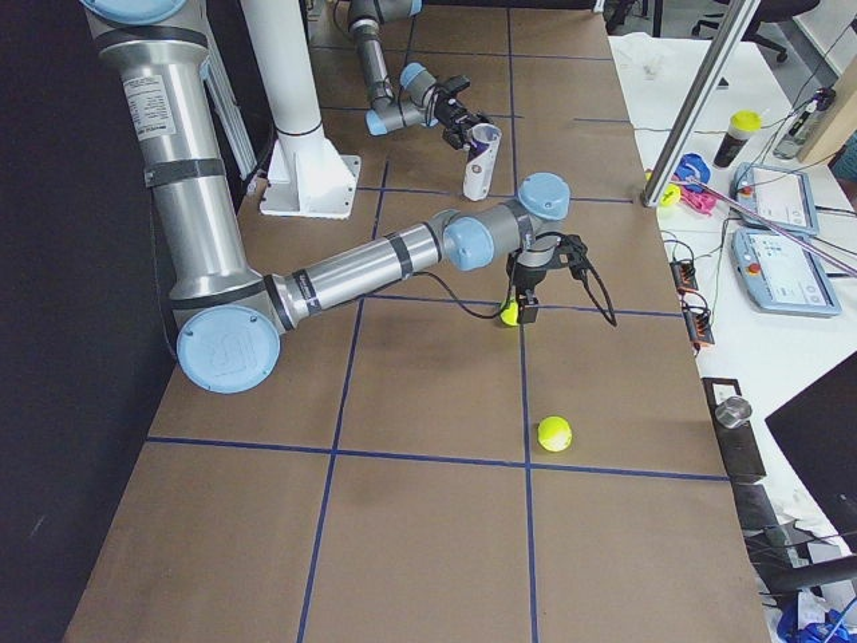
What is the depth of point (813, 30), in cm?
345.8
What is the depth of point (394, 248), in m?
0.810
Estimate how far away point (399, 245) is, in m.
0.812
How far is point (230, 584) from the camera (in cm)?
88.4
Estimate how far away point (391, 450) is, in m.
1.023
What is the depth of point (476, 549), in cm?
91.5
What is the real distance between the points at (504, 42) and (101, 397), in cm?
186.1
